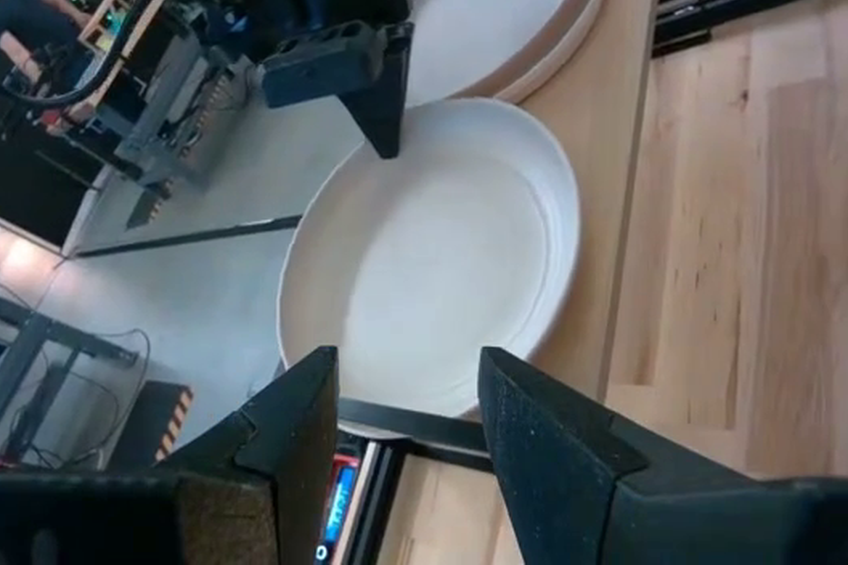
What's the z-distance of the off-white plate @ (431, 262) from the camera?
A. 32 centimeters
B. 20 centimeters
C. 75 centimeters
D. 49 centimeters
A
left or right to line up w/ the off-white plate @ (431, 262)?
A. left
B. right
B
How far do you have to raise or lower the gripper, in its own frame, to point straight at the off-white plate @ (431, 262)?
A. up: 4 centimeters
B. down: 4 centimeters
B
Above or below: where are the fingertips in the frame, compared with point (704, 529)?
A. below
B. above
B
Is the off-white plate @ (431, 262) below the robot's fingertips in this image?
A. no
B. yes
A
